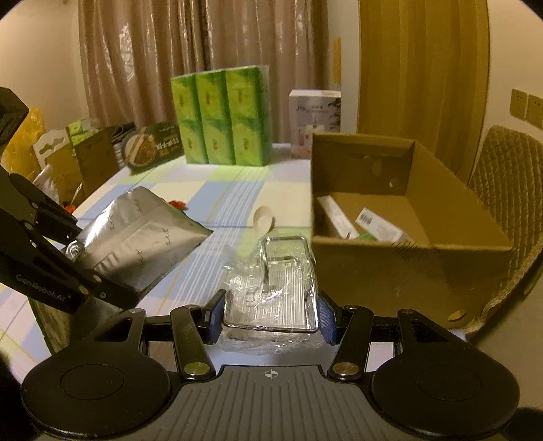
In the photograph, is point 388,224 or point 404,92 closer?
point 388,224

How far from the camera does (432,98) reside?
0.615 m

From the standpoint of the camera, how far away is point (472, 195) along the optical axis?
9.42 inches

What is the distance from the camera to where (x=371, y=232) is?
11.95 inches

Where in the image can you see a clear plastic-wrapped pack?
(275,288)

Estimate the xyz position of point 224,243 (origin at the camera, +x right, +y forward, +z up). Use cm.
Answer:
(-7.3, 40.8, -1.4)

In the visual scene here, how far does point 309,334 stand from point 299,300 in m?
0.020

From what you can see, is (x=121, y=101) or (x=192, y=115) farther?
(x=121, y=101)

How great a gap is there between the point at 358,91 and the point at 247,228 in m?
0.580

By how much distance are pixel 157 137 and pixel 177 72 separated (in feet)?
3.267

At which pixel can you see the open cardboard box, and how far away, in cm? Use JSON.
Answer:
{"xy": [400, 257], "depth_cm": 18.6}

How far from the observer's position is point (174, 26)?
3.635ft

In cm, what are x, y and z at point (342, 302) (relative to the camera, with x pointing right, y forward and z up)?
(6.9, 22.8, -6.4)

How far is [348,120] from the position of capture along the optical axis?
2.684ft

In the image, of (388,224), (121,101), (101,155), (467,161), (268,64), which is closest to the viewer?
(388,224)

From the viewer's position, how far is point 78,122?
110.4cm

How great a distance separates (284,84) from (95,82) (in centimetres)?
147.7

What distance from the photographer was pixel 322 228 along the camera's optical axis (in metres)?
0.373

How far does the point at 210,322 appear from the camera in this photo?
0.101m
